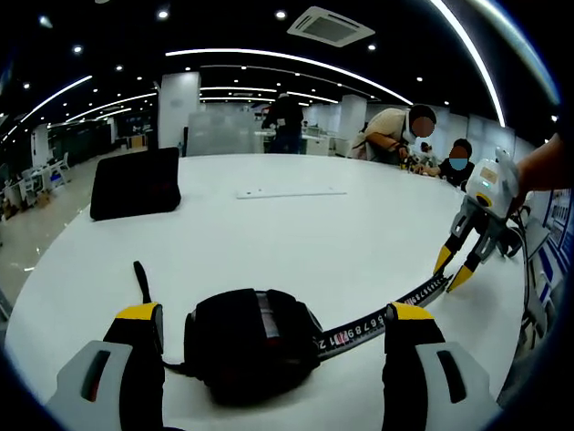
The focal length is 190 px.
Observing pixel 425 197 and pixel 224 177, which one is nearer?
pixel 224 177

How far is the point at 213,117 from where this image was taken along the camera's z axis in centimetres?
111.0

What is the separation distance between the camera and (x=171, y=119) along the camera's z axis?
380.3 centimetres

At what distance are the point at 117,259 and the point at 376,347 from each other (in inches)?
14.17

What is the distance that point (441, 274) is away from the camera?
218mm

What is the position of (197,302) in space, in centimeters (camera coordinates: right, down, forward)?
(-9.7, 9.5, 17.9)

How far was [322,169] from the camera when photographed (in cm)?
82.2

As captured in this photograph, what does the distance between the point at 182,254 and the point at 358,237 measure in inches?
11.66

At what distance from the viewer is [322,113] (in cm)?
585.4

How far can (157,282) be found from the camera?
18.9cm

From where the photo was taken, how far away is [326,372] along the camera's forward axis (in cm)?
12.5

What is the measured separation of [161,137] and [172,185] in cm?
495.9

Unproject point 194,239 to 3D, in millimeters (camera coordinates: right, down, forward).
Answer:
(-147, 38, 282)

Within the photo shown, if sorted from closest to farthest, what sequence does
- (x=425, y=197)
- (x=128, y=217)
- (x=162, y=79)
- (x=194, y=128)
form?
(x=128, y=217) < (x=425, y=197) < (x=194, y=128) < (x=162, y=79)

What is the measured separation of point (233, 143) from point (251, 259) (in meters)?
1.14

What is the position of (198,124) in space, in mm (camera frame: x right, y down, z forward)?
(-585, -609, 1085)

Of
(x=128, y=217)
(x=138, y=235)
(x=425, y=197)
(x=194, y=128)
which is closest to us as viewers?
(x=138, y=235)

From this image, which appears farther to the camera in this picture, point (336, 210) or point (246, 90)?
point (246, 90)

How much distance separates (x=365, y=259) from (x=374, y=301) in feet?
0.28

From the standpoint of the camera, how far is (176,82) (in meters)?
3.41

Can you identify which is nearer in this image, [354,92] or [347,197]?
[347,197]

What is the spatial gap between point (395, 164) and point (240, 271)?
5.165 ft

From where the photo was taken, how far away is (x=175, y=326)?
0.475ft
